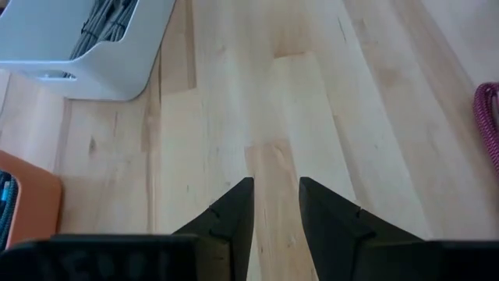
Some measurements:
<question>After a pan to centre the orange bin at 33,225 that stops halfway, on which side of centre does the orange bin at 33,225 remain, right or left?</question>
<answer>left</answer>
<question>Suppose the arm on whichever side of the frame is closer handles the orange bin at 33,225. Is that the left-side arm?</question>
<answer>yes</answer>
